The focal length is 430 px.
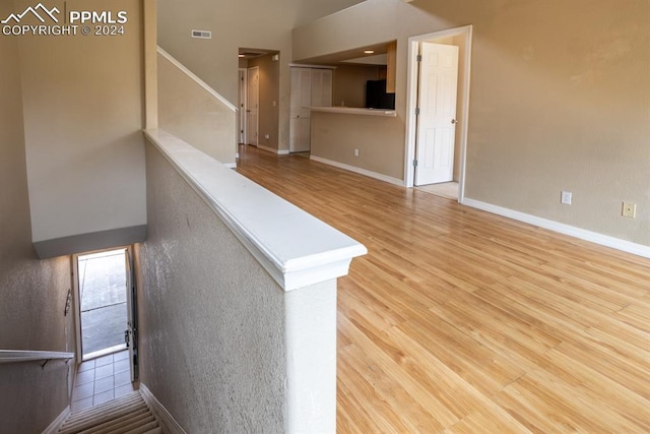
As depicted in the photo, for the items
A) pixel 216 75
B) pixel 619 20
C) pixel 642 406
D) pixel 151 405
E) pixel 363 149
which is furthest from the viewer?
pixel 216 75

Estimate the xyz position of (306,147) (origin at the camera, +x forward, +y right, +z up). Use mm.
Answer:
(10070, -439, 1613)

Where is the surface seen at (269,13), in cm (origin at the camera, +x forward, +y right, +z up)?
(890, -114, 419)

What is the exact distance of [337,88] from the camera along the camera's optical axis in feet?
33.2

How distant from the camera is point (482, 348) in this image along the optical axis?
2158 millimetres

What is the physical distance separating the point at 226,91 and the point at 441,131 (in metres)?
4.74

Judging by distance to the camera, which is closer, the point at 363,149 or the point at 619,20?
the point at 619,20

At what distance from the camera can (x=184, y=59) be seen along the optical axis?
8.32 metres

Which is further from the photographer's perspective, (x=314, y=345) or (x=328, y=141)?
(x=328, y=141)

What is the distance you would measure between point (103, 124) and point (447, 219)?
342cm

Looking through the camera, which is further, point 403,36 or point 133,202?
point 403,36

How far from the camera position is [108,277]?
32.8 ft

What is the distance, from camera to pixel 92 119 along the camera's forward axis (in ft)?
12.2

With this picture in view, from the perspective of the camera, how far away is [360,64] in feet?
32.7

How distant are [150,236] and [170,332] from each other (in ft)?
4.31

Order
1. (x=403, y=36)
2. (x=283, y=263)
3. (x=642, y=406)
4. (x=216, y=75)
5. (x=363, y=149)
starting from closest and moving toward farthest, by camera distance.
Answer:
1. (x=283, y=263)
2. (x=642, y=406)
3. (x=403, y=36)
4. (x=363, y=149)
5. (x=216, y=75)

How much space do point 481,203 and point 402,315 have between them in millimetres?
2832

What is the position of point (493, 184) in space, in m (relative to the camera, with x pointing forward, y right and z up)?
(4.72, 1.84, 0.36)

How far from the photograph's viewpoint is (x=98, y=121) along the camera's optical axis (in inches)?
147

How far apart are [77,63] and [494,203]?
424 cm

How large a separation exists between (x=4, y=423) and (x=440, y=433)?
276cm

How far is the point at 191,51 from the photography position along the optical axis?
8359 mm

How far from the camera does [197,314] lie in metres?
1.88
